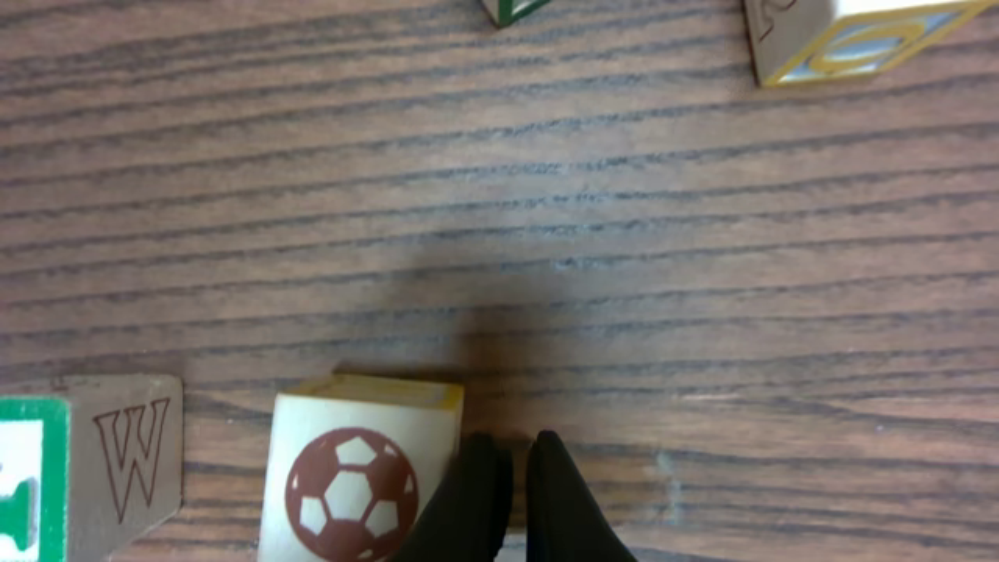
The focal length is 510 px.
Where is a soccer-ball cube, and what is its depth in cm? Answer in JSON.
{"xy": [351, 494], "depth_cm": 8.4}
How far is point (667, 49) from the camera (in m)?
0.117
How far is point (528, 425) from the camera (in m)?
0.111
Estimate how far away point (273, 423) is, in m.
0.088
